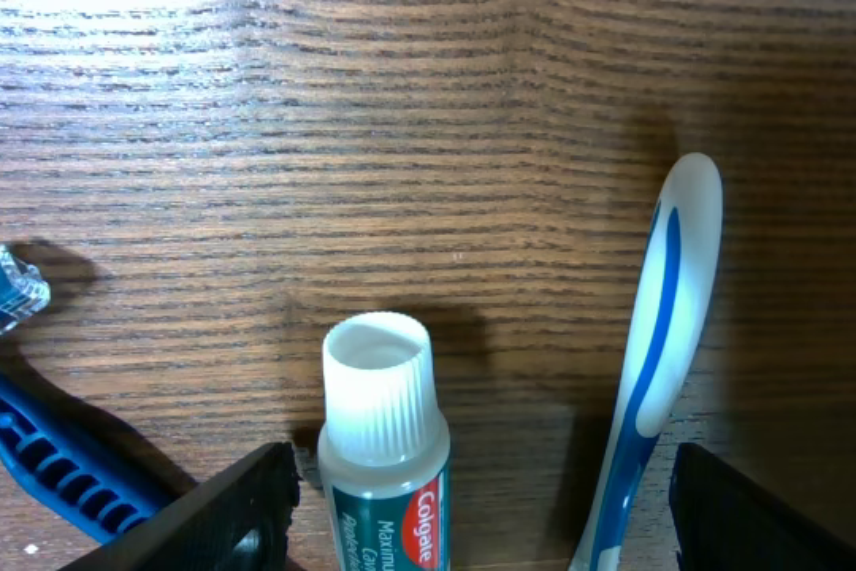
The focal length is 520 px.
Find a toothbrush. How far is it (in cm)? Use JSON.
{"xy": [684, 240], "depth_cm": 7.6}
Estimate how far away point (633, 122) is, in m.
0.079
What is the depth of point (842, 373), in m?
0.106
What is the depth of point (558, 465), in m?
0.110
